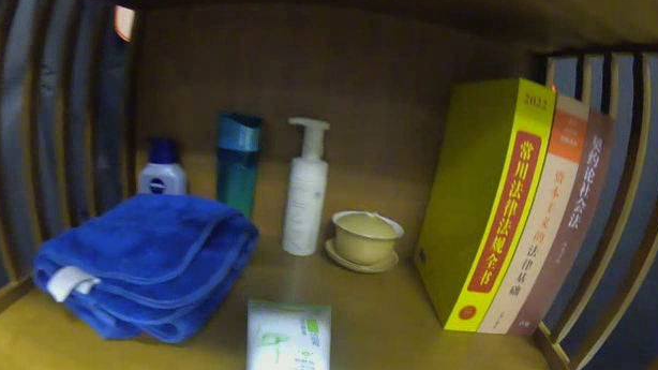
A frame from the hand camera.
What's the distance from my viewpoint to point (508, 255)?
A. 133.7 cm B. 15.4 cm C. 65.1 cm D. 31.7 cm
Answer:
D
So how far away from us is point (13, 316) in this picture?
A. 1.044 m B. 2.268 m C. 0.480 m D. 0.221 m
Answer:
D
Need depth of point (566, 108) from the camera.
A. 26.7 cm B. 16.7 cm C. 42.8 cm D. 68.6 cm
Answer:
A
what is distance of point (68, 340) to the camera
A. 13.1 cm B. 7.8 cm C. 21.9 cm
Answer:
C
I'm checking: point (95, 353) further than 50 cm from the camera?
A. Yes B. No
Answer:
B
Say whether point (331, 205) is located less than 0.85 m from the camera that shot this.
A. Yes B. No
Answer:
A
